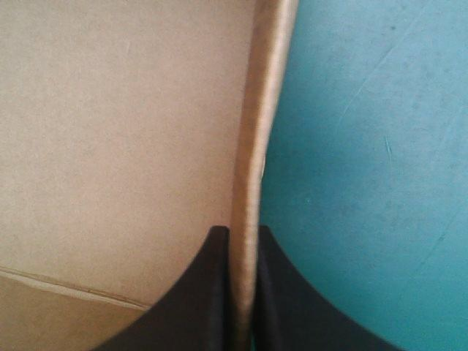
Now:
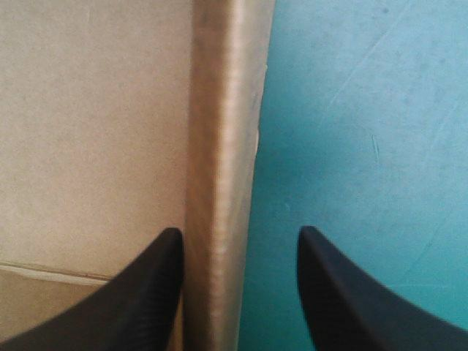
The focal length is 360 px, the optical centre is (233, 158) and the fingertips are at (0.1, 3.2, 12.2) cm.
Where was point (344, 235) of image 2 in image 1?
[360, 228]
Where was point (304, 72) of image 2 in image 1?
[322, 82]
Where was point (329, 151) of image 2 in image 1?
[346, 151]
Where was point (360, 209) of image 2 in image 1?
[374, 204]
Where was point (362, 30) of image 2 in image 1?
[373, 44]
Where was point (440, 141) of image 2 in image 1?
[448, 142]
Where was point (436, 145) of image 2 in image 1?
[444, 146]
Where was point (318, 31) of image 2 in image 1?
[334, 46]
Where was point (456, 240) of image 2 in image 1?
[466, 234]
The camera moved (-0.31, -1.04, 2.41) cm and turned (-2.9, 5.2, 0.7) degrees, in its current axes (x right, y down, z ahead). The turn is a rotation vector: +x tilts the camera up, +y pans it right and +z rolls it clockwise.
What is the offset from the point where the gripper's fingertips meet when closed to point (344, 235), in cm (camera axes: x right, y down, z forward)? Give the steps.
In image 1: (360, 228)
Lens distortion: small
Corrected for the turn = (360, 228) rotated by (2.9, -5.2, -0.7) degrees = (324, 206)
Shift in y = 206 - 235 = -29 px
Pixels from centre = 206 - 158 = 48 px
Depth = (focal length * move down - pixels from centre * move ahead) / shift = (360 * (-1.04) - 48 * 2.41) / (-29) = (-374.4 - 115.68) / (-29) = -490.08 / (-29) = 16.9 cm
Right of the camera = (x - centre x) * depth / focal length = (344 - 233) * 16.9 / 360 = 5.2 cm
Down from the camera = (y - centre y) * depth / focal length = (235 - 158) * 16.9 / 360 = 3.6 cm
From the fingertips = (right, down, depth) - fingertips = (5.2, 3.6, 16.9) - (0.1, 3.2, 12.2) = (5.1, 0.4, 4.7) cm
Between the fingers? no
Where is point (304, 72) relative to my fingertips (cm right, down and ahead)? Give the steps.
In image 1: (322, 82)
Lens distortion: small
Corrected for the turn = (322, 82) rotated by (2.9, -5.2, -0.7) degrees = (288, 63)
Shift in x = 288 - 304 = -16 px
Pixels from centre = 288 - 233 = 55 px
Depth = (focal length * move right - pixels from centre * move ahead) / shift = (360 * (-0.31) - 55 * 2.41) / (-16) = (-111.6 - 132.55) / (-16) = -244.15 / (-16) = 15.3 cm
Right of the camera = (x - centre x) * depth / focal length = (304 - 233) * 15.3 / 360 = 3.0 cm
Down from the camera = (y - centre y) * depth / focal length = (72 - 158) * 15.3 / 360 = -3.7 cm
From the fingertips = (right, down, depth) - fingertips = (3.0, -3.7, 15.3) - (0.1, 3.2, 12.2) = (2.9, -6.9, 3.1) cm
Between the fingers? no
